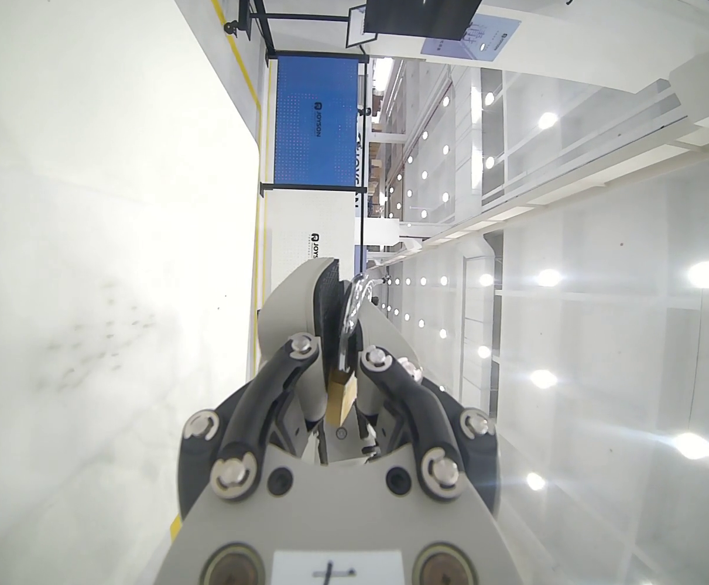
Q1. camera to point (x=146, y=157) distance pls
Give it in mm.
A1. 240 mm

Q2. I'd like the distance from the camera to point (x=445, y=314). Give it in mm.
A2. 9038 mm

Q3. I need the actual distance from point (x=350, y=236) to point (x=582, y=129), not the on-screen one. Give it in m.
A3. 5.336 m

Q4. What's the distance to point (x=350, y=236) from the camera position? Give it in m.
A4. 2.932 m

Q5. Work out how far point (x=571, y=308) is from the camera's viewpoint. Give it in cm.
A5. 563.3 cm

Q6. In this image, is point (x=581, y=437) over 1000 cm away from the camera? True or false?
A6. false

